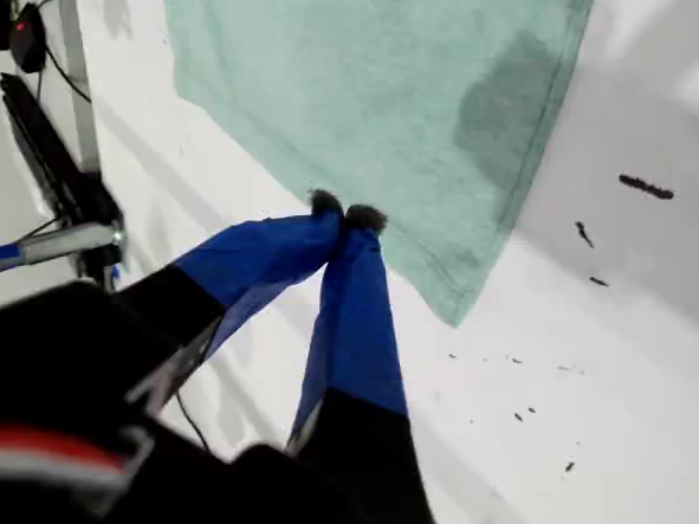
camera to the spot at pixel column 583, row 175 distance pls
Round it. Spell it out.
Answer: eight inches
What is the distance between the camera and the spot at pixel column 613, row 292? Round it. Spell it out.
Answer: eight inches
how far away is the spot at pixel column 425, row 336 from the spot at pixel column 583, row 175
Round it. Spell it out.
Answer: four inches
